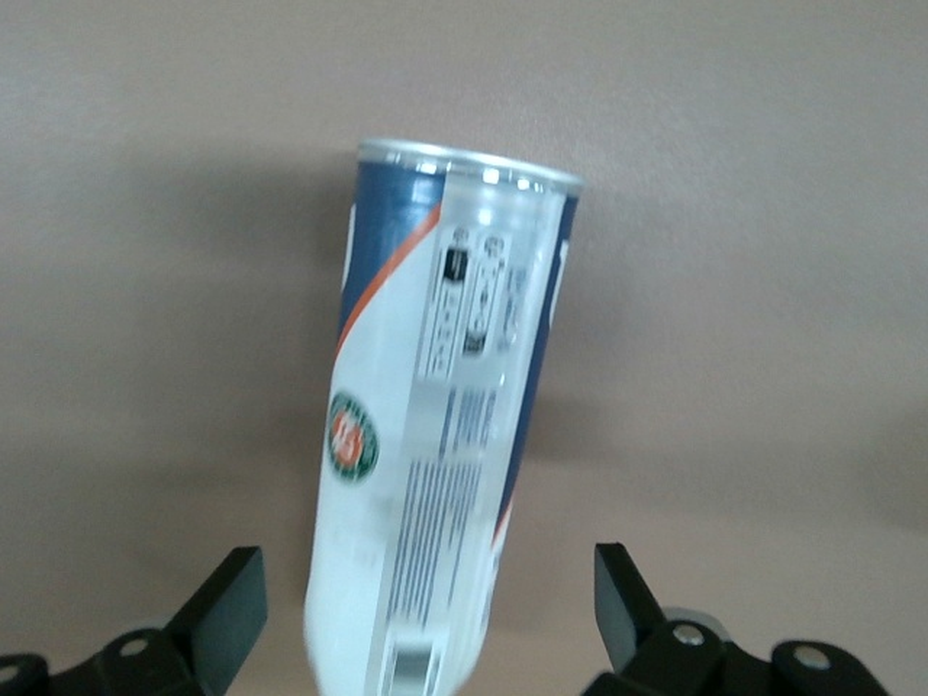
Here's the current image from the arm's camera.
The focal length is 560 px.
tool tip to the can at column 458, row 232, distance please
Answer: It measures 92 mm.
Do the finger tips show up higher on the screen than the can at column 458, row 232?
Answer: No.
